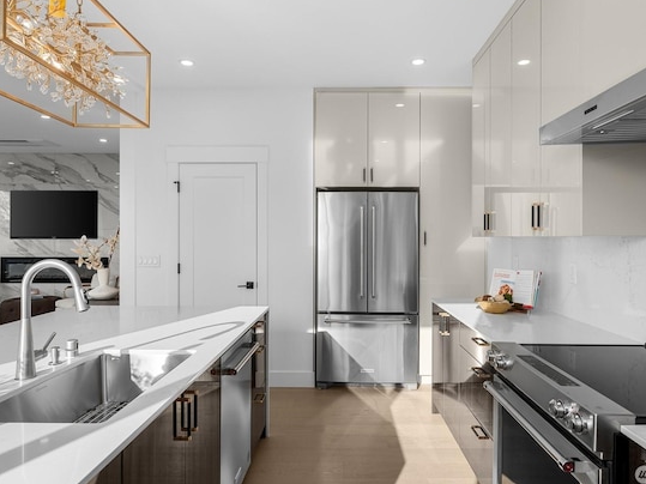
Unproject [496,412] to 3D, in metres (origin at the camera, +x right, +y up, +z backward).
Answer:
(0.78, -0.77, -1.98)

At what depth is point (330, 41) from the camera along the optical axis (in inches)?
127

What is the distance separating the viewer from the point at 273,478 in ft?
8.46

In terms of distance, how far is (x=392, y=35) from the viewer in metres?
3.11

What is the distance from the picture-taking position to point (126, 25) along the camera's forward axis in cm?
308

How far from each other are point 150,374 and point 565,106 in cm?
215

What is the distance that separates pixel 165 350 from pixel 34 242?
23.9ft

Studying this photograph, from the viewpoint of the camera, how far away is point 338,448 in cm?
295

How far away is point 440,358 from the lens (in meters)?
3.23

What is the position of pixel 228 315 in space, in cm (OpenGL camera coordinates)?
(-56, -44, -271)

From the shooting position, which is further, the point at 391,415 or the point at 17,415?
the point at 391,415

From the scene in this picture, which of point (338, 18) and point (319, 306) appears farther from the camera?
point (319, 306)

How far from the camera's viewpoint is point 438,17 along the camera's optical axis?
2842 millimetres

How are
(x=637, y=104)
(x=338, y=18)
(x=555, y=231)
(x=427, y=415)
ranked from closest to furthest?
(x=637, y=104)
(x=555, y=231)
(x=338, y=18)
(x=427, y=415)

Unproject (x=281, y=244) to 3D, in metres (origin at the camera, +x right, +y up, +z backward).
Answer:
(-0.39, -0.03, -4.27)

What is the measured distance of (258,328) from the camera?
274 cm

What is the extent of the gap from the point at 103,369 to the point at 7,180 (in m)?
7.58

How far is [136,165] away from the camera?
14.4 ft

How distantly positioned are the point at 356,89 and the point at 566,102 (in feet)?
8.05

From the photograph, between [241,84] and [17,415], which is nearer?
[17,415]

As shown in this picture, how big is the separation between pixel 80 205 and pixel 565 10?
7.64 metres

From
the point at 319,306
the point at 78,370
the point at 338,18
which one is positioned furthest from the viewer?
the point at 319,306

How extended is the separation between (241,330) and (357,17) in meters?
2.07
